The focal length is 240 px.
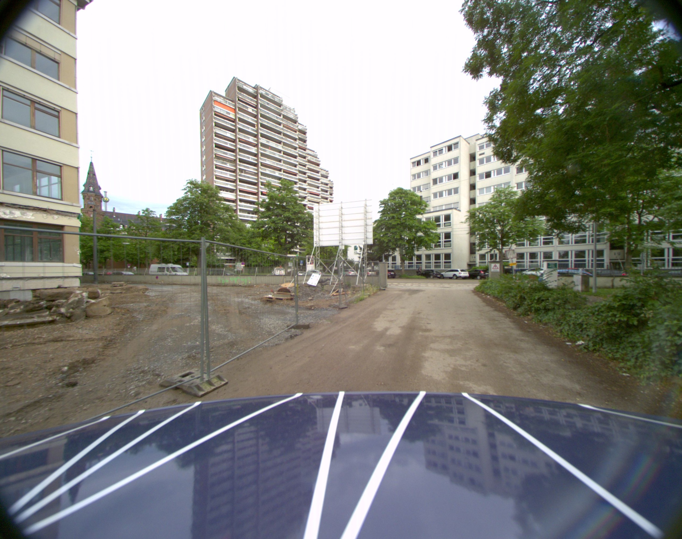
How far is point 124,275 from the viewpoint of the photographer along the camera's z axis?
29566 millimetres

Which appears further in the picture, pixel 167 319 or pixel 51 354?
pixel 167 319

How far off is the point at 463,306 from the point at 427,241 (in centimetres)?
2621

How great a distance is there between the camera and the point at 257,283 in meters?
22.6

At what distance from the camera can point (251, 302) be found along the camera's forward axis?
12337 millimetres

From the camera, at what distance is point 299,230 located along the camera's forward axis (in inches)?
1006

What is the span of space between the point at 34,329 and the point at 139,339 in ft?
9.81

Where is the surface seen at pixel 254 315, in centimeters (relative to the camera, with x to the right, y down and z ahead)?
(-338, 166, 917)

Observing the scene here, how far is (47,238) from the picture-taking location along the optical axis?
15.8 m

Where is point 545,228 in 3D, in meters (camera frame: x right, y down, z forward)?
(7.51, -1.61, 8.85)

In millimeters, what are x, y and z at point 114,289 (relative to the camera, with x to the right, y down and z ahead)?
(-17977, 1381, 18875)

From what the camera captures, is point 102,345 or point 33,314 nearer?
point 102,345

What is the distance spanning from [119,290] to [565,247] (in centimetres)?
5605

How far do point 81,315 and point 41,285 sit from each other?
14104 millimetres

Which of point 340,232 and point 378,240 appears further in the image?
point 378,240

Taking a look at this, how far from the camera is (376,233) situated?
35928mm

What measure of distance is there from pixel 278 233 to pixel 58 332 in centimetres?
2091

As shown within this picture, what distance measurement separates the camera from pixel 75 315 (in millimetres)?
7160

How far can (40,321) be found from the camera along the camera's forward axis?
6.84 m

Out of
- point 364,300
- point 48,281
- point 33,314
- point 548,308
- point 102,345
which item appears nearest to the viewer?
point 102,345

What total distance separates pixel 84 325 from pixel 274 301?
19.9 ft

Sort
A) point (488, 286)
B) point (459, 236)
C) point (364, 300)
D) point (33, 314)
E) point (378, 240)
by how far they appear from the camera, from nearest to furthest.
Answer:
1. point (33, 314)
2. point (364, 300)
3. point (488, 286)
4. point (378, 240)
5. point (459, 236)

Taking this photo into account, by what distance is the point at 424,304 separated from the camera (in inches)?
429
